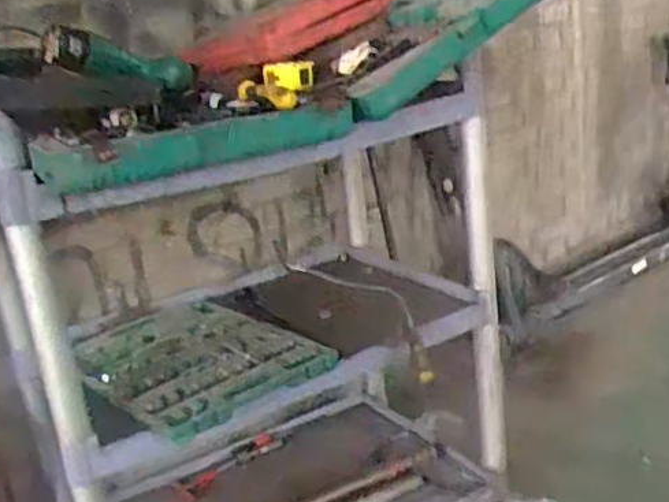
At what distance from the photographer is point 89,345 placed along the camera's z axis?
1.187m

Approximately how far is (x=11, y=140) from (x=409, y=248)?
3.749ft

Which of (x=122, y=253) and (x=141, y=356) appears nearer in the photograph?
(x=141, y=356)

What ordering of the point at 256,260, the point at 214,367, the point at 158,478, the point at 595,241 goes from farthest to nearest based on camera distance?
the point at 595,241 → the point at 256,260 → the point at 158,478 → the point at 214,367

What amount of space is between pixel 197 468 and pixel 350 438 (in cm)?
32.4

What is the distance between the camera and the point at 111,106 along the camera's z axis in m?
0.904

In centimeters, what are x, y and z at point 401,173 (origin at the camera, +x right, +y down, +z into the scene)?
(16.2, -18.9, 186.7)

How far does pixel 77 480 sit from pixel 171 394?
151 mm

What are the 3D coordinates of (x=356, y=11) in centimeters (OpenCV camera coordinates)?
(3.4, -37.6, 121.1)

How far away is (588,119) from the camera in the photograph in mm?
2410

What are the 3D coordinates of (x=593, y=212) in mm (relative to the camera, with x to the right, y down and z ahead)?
(814, -121, 2437)

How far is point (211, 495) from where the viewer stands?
1404 mm

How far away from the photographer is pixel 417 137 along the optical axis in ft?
5.969

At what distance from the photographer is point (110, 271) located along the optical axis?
4.570 ft

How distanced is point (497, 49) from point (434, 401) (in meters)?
0.945

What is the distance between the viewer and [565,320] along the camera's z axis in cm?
200.5

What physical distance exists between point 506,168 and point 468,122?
104.9 centimetres

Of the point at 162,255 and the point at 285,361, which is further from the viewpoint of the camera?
the point at 162,255

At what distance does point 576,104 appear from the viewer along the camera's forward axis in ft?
7.720

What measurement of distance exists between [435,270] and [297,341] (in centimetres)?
89.5

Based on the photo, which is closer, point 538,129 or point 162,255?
point 162,255

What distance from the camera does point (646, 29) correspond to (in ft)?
8.521

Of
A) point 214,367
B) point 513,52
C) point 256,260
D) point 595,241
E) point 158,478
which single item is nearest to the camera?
point 214,367
